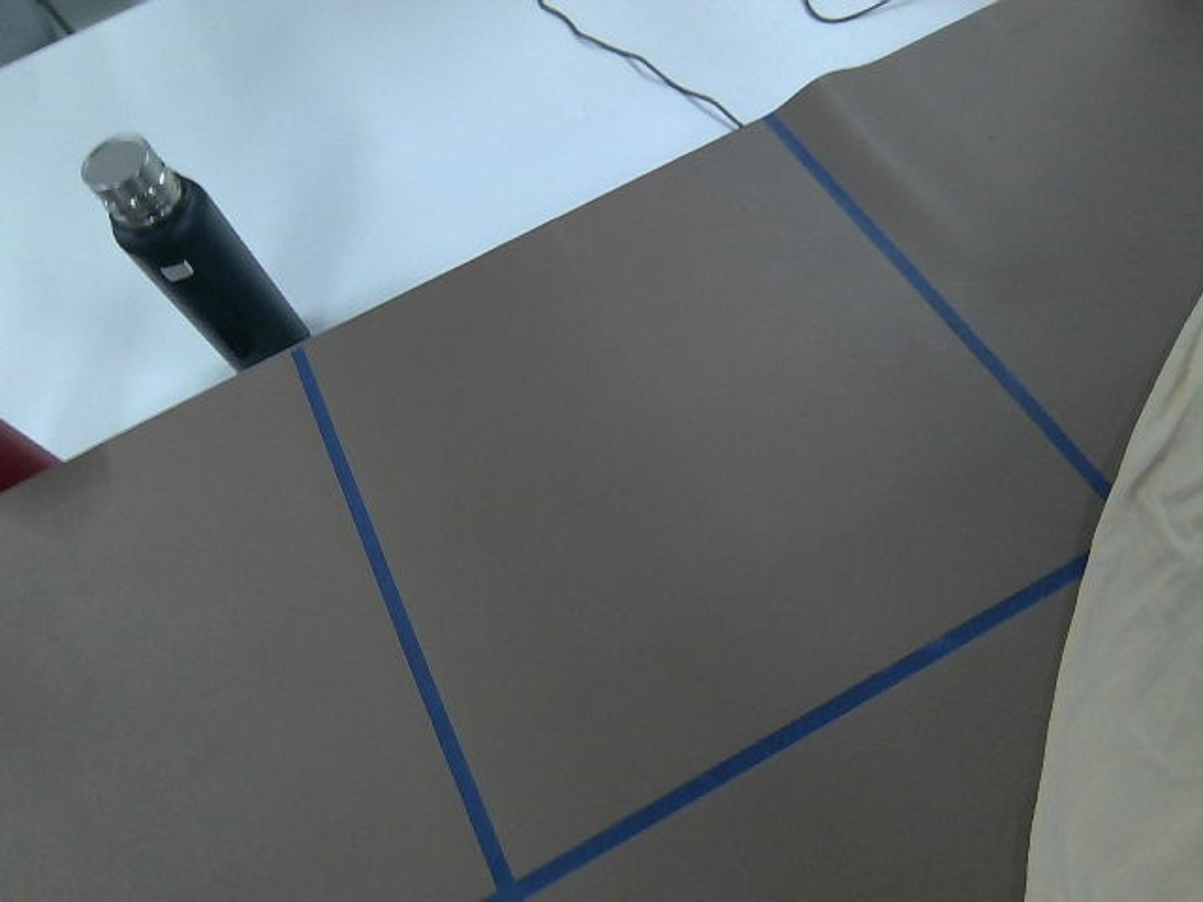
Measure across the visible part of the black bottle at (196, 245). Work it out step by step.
Real size ≈ 6.9 cm
Edge pixels: (153, 283), (227, 219)
Size in the image = √((227 - 153)² + (283 - 219)²) = 98 px
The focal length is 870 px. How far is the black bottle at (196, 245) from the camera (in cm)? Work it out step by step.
Distance = focal length · real size / size in the image = 870 · 6.9 / 98 = 61.3 cm
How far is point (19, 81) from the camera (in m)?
1.009
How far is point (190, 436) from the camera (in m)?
0.619
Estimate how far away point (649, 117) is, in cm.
84.5
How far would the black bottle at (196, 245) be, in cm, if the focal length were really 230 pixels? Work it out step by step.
Distance = focal length · real size / size in the image = 230 · 6.9 / 98 = 16.2 cm
